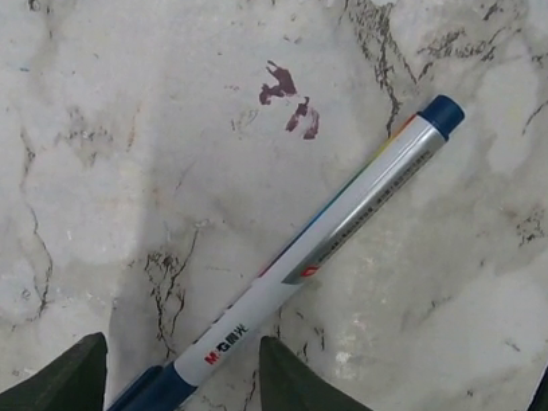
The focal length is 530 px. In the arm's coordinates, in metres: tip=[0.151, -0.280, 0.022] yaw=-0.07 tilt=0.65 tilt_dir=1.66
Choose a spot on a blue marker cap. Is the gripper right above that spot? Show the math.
Blue marker cap: pixel (445, 114)
Where the gripper would land: (187, 337)
Offset right in the image ~ 0.067 m
Offset up in the image ~ 0.064 m
Image right, in the arm's axes = (cos(yaw), sin(yaw)) = (cos(-0.07), sin(-0.07)) = (0.998, -0.070)
Image up, in the arm's axes = (-sin(yaw), cos(yaw)) = (0.070, 0.998)
Move = offset right * image right + offset up * image up = 0.067 * (0.998, -0.070) + 0.064 * (0.070, 0.998) = (0.071, 0.059) m
Target = tip + move = (0.151, -0.280) + (0.071, 0.059) = (0.222, -0.221) m
Length of the move = sqrt(0.071**2 + 0.059**2) = 0.092 m
Lined up (within 0.02 m)? 0.092 >= 0.02, so no
